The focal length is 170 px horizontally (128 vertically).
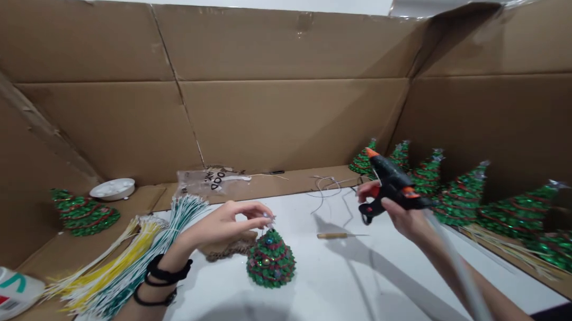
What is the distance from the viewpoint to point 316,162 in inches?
29.89

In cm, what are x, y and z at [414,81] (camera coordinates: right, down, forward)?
(41.0, -34.1, 60.9)

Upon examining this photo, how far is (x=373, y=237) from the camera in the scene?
0.442 meters

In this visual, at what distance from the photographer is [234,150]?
0.601m

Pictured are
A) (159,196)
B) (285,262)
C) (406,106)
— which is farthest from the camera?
(406,106)

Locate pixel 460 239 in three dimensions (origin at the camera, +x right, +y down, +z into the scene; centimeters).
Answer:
(42.1, 26.0, 46.8)

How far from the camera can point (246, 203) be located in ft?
0.811

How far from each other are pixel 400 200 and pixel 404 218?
3.4cm

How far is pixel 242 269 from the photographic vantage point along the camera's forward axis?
1.096 feet

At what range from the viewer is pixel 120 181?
0.508m

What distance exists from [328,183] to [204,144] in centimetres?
49.1

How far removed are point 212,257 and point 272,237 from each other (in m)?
0.209

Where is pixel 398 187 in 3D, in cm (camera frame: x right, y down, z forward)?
(14.1, 4.7, 23.4)

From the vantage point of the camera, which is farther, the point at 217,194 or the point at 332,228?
the point at 217,194

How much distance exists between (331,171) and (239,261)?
1.792 feet

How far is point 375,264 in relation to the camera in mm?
378

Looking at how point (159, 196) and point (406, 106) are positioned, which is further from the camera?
point (406, 106)

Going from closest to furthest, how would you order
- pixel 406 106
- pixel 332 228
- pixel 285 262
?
pixel 285 262 → pixel 332 228 → pixel 406 106

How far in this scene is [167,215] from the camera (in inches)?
17.52

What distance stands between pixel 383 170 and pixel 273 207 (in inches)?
14.62

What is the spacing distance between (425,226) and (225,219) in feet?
0.848

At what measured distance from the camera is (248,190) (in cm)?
58.2
